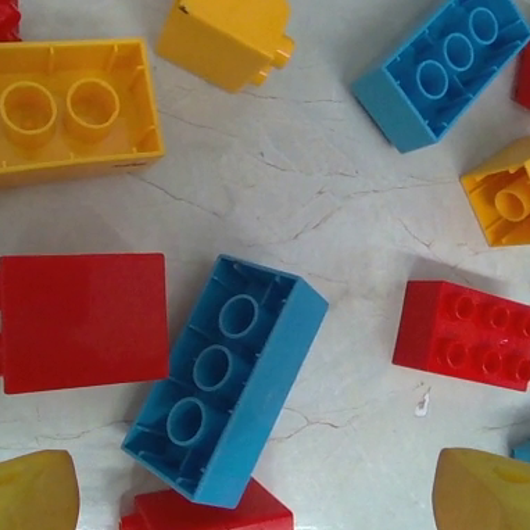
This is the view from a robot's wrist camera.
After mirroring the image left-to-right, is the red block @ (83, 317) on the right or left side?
right
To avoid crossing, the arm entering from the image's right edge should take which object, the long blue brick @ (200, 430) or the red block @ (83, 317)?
the long blue brick
